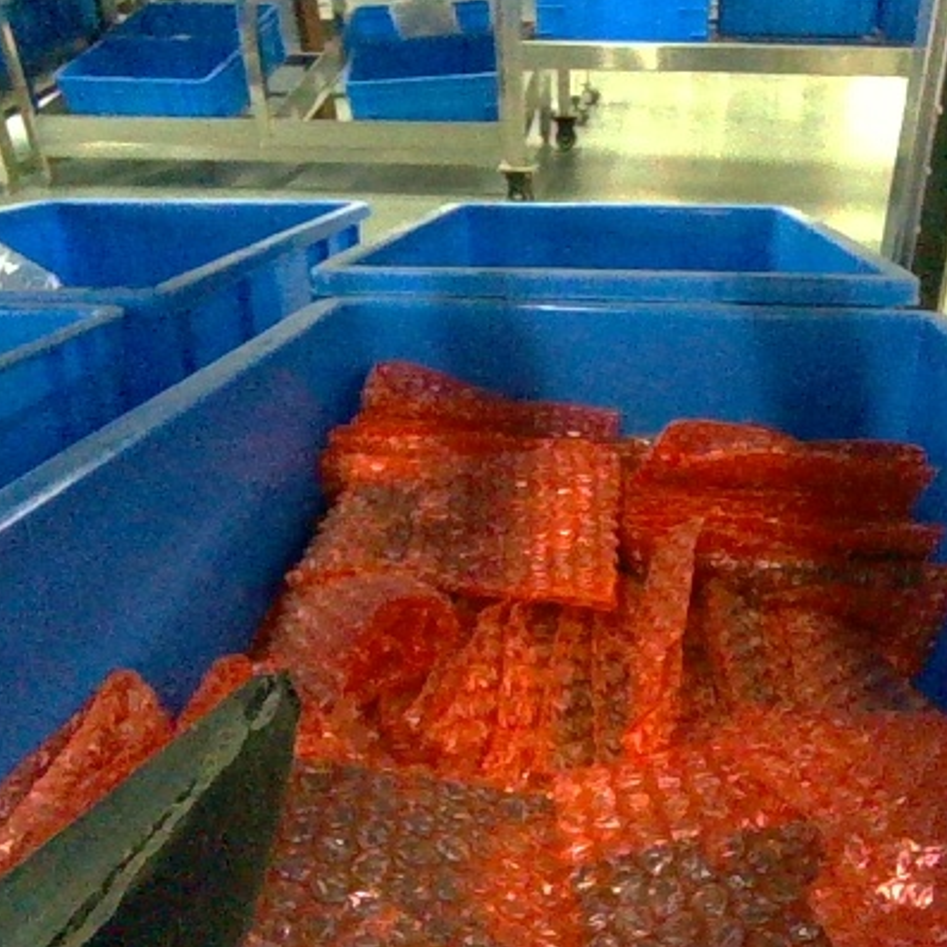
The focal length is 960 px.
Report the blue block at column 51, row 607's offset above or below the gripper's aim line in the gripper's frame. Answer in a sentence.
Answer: The up/down offset of the blue block at column 51, row 607 from the tool axis, in the gripper's frame, is 9.9 cm down.
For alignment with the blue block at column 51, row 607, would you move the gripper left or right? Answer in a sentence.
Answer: Horizontally, the blue block at column 51, row 607 is offset from the gripper to the left.
